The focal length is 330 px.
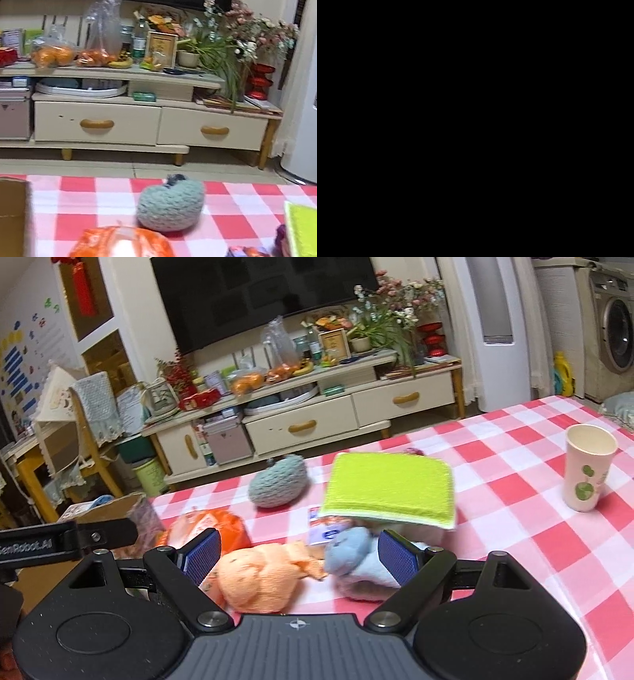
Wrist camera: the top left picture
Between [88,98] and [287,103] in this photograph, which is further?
[287,103]

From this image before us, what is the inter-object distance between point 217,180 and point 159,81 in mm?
495

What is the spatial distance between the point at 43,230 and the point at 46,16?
51.20 inches

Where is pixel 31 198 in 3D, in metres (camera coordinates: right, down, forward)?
(-0.104, 0.053, 0.248)

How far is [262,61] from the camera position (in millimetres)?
1651

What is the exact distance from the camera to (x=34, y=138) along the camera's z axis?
129.7 centimetres

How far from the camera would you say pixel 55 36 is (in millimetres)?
1329

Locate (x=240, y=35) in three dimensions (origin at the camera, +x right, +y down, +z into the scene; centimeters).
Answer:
(38.2, -45.6, 149.6)

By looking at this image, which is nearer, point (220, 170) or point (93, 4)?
point (93, 4)

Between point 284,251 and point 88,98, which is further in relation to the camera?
point 88,98

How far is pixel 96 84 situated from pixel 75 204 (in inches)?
40.52

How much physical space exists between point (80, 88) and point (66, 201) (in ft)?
3.359

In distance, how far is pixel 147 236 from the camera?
0.276 m

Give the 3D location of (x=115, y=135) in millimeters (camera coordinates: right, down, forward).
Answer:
(-176, 29, 1370)

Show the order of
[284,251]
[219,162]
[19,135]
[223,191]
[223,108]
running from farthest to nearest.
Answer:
[219,162] > [223,108] > [19,135] > [223,191] > [284,251]

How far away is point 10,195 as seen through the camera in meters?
0.268

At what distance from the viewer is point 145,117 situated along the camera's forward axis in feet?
4.493

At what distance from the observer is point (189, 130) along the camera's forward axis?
4.708 ft

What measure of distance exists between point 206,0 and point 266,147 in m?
0.764

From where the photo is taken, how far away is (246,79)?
1537mm

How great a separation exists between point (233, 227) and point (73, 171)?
0.992 metres

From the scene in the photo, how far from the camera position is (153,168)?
142.6 cm

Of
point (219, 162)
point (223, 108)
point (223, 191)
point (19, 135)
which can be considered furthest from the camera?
point (219, 162)
